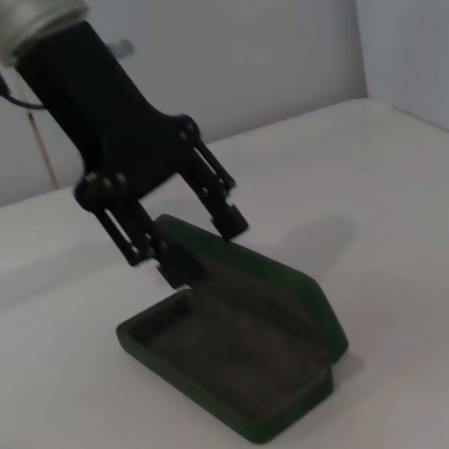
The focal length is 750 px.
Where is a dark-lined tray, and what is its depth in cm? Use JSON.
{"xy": [231, 359], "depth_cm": 49.1}
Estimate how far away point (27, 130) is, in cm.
78.1
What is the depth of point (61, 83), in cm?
39.5
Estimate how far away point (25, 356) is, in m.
0.55
